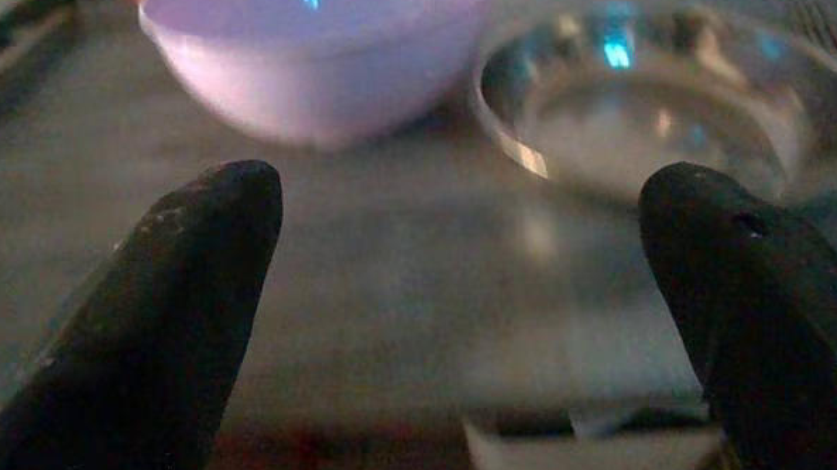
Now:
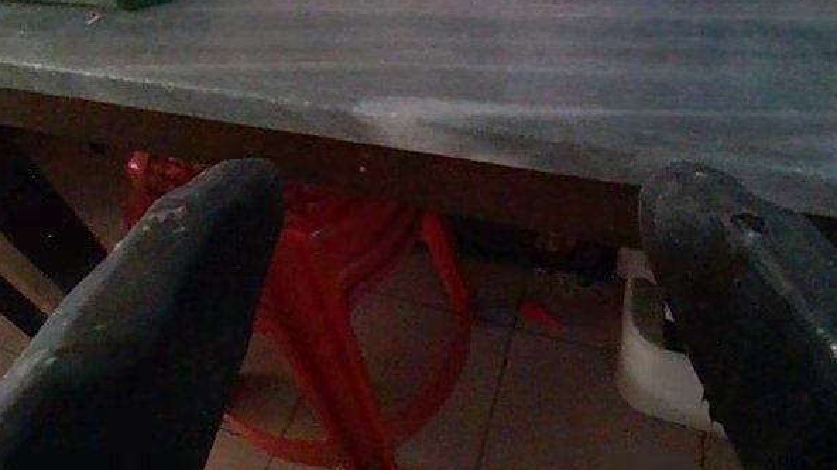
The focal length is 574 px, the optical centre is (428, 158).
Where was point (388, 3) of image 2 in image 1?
[40, 235]
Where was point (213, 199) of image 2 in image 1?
on the gripper
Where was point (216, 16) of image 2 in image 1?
out of view
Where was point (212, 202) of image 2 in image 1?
on the gripper
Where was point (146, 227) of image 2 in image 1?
on the gripper
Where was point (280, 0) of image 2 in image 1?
out of view
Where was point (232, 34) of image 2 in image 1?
out of view
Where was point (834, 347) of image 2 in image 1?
on the gripper
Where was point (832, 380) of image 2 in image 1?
on the gripper
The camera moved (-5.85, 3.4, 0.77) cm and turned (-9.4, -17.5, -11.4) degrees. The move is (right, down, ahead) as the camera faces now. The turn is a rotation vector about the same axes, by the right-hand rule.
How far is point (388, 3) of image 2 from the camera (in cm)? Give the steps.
In image 1: (40, 235)
Lens distortion: small
Without the rotation = (40, 235) rotated by (9.4, 17.5, 11.4) degrees = (259, 85)
Shift in x = 259 - 388 = -129 px
Pixels from centre = 259 - 428 = -169 px
Depth = (focal length * move right - pixels from centre * move ahead) / shift = (574 * (-5.85) - (-169) * 0.77) / (-129) = (-3357.9 - (-130.13)) / (-129) = -3227.77 / (-129) = 25.0 cm
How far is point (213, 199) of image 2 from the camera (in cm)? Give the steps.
In image 1: it moves with the camera, so can't triangulate
Depth by eye: about 7.8 cm
